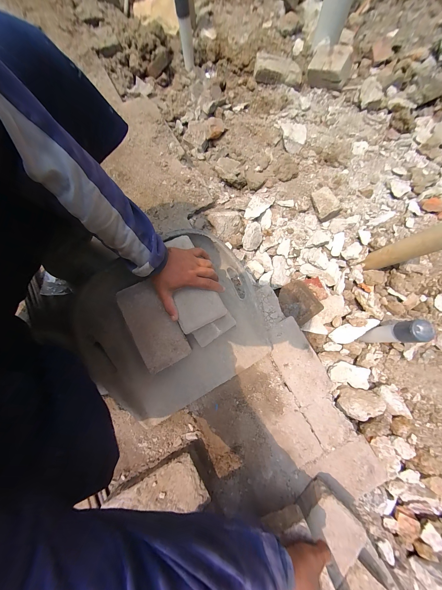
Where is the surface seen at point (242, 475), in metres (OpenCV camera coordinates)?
(0.051, 0.423, 0.485)

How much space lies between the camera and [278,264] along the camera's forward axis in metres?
0.683

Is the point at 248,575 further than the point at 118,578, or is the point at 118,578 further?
the point at 248,575

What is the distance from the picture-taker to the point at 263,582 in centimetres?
24.7

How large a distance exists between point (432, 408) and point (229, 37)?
1654 mm

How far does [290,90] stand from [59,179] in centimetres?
108.6

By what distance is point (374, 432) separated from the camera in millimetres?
544

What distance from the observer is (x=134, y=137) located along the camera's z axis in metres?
0.723

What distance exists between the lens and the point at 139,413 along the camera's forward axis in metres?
0.481

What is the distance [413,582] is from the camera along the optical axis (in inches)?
18.97

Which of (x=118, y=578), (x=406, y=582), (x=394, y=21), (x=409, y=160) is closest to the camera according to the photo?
(x=118, y=578)

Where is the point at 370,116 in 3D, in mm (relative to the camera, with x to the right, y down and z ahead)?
(630, -751, 874)

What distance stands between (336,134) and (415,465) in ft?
3.784

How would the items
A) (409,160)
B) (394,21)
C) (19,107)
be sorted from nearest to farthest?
1. (19,107)
2. (409,160)
3. (394,21)

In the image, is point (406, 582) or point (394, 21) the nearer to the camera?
point (406, 582)

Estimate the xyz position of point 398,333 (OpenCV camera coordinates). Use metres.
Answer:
(0.464, 0.101, 0.540)

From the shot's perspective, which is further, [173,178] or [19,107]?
[173,178]

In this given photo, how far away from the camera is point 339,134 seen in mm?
860

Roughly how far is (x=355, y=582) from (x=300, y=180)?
1.068m

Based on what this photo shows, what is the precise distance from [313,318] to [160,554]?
24.15 inches

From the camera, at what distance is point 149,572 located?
0.183m

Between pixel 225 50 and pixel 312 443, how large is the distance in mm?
1520

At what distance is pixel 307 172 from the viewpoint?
2.667ft
